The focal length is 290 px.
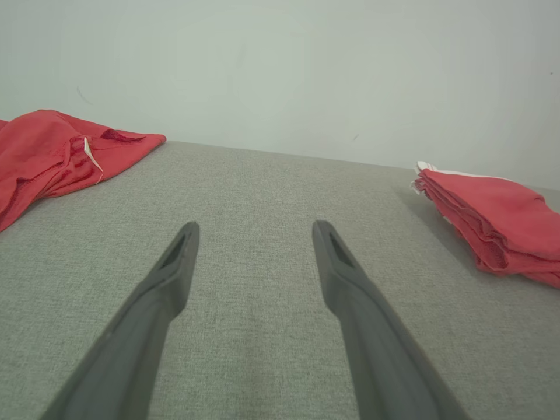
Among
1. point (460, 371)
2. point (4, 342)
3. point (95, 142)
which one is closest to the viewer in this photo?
point (4, 342)

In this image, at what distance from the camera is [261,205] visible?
0.299 meters

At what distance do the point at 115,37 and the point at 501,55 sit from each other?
759mm

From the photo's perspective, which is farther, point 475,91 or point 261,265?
point 475,91

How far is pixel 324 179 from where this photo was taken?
383 millimetres

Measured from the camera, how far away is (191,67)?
539 millimetres

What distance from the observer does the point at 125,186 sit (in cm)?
29.3

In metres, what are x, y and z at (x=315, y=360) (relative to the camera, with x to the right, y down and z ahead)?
(0.023, 0.097, 0.178)

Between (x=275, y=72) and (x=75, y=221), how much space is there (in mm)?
467

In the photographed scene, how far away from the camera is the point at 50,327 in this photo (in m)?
0.158

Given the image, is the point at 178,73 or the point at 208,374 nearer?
the point at 208,374

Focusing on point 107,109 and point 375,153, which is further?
point 375,153

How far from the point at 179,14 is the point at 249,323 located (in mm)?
555

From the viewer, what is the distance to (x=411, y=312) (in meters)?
0.221

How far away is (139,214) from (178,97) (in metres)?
0.392

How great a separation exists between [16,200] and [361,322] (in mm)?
309

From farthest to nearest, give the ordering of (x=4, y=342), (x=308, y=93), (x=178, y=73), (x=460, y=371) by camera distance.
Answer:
(x=308, y=93)
(x=178, y=73)
(x=460, y=371)
(x=4, y=342)

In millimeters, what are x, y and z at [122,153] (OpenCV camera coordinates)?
(-203, -73, 344)

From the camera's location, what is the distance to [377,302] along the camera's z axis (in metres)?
0.074

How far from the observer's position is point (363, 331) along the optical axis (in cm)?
7.1

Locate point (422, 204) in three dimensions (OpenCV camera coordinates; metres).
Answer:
(0.178, -0.007, 0.368)

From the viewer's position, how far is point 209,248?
0.234 meters

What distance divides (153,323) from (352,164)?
0.436 meters
